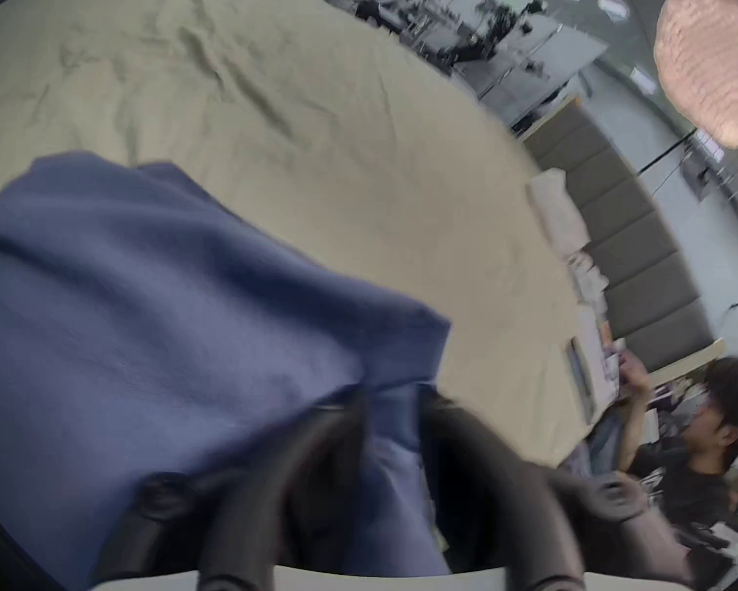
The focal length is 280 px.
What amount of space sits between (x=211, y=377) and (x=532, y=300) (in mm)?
376

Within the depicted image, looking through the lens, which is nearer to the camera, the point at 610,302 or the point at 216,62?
the point at 216,62

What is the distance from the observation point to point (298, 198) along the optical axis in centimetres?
17.5

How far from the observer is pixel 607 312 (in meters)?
0.678

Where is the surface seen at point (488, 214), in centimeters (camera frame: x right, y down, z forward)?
(17.3, -11.5, 36.3)

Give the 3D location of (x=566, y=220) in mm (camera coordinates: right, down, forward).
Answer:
(483, -175, 548)

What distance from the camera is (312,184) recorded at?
0.615 feet

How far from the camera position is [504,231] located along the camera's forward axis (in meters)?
0.372

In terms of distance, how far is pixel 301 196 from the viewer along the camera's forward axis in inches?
7.00

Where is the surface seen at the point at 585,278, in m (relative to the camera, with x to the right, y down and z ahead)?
(0.548, -0.029, 0.560)

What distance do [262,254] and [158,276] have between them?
0.051 m

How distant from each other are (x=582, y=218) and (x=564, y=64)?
8.004 feet

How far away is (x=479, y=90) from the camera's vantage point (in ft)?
8.986

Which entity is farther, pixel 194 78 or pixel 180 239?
pixel 194 78

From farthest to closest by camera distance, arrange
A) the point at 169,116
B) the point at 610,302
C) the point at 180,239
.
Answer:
the point at 610,302
the point at 169,116
the point at 180,239

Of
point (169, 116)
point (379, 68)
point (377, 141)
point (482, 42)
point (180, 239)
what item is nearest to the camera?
point (180, 239)

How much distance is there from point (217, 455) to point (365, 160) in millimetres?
247

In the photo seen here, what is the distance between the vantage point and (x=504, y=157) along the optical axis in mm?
620

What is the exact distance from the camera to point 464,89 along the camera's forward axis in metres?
1.998

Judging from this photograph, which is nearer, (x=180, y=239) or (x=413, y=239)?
(x=180, y=239)

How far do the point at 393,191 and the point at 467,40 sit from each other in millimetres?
2803

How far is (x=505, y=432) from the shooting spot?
0.206m

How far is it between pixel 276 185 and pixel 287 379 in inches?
4.80
